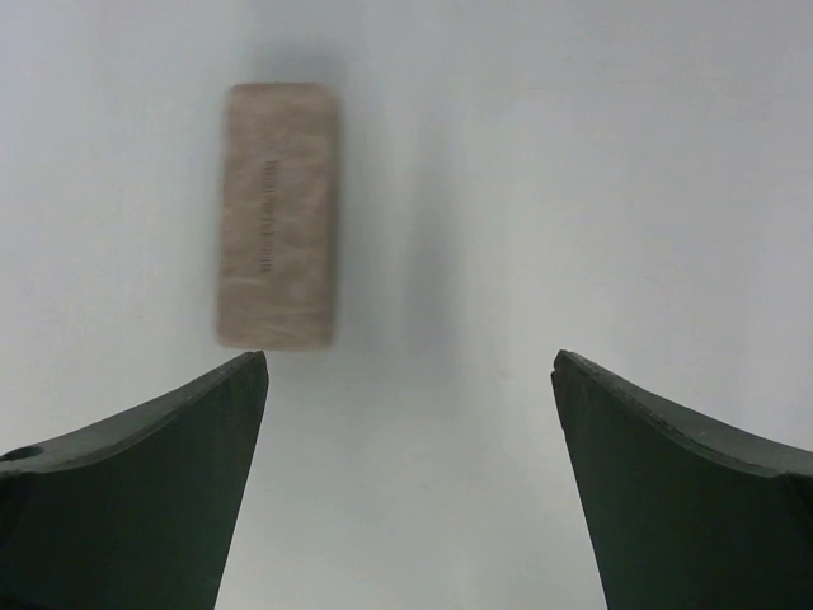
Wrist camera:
Is the grey-beige case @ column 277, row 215 inside 40 cm of the manipulator's finger tips? (yes/no)

yes

